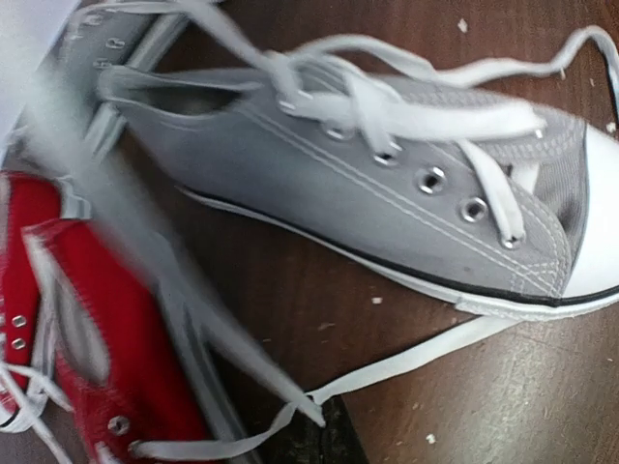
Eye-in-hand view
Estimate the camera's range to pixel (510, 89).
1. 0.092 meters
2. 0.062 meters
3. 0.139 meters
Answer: 3
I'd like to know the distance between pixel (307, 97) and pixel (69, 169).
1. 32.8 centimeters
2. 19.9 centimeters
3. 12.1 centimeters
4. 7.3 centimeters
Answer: 2
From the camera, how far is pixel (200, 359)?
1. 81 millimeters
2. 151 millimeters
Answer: 2
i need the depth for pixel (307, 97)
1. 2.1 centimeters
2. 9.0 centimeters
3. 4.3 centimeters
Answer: 2
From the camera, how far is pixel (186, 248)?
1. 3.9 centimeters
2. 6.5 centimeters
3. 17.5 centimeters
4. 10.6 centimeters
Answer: 3
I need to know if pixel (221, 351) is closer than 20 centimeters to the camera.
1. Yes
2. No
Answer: 1
